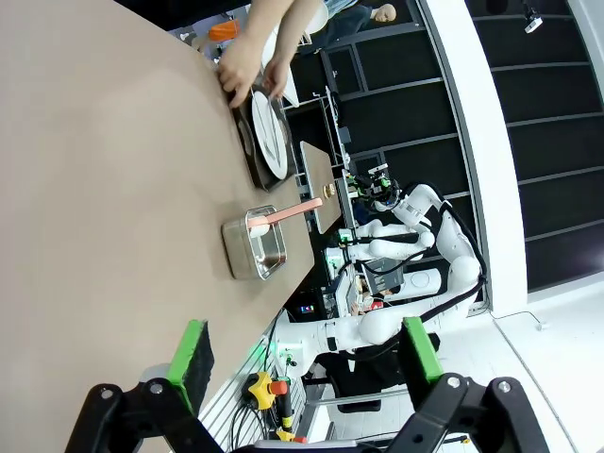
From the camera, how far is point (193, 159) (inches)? 21.3
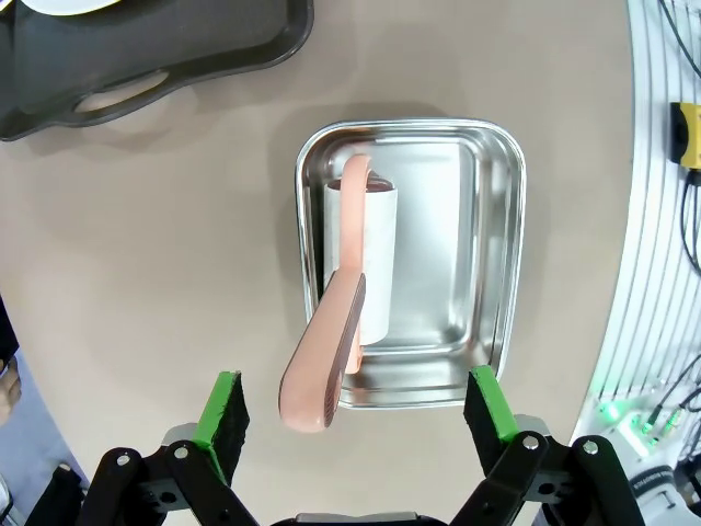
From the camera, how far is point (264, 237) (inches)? 10.9
